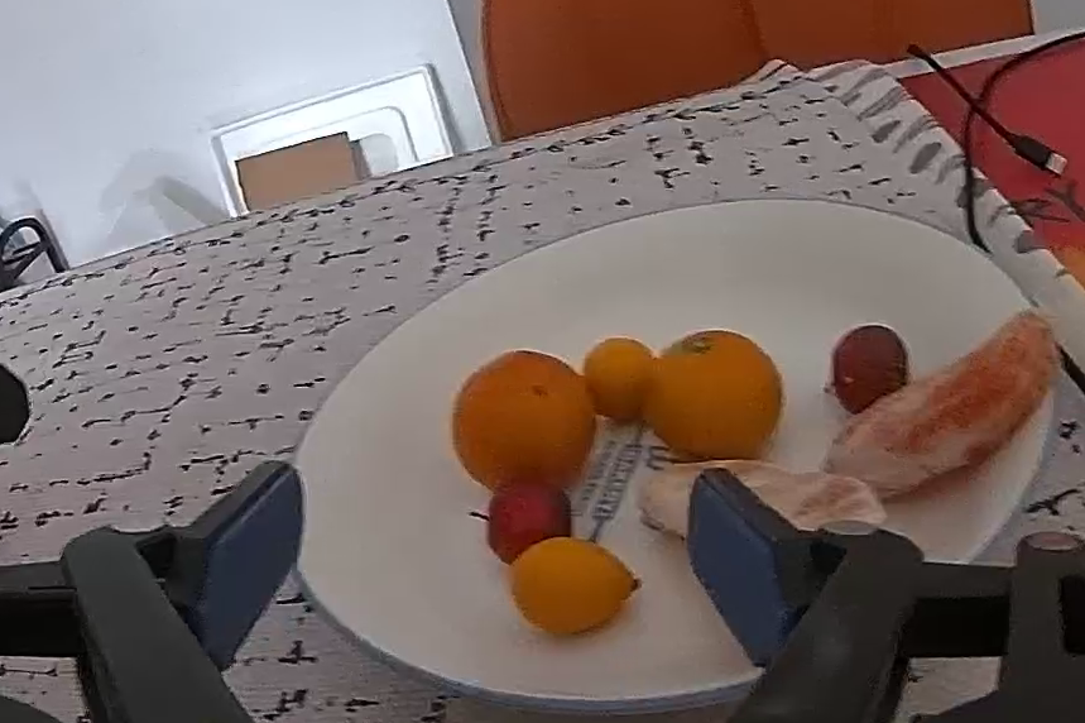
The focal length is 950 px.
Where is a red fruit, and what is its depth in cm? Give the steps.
Pixel: (523, 515)
Endpoints: (487, 534), (566, 496)
Size in the image = √((566 - 487)² + (534 - 496)²) = 88 px
Actual size ≈ 2.2 cm
Depth = focal length · actual size / size in the image = 950 · 2.2 / 88 = 23.8 cm
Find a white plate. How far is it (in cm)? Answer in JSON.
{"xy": [397, 560], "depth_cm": 23.7}
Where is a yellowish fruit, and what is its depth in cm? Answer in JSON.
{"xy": [565, 583], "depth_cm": 20.7}
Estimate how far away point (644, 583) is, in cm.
22.3
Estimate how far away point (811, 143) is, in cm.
43.4
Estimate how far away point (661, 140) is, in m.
0.501
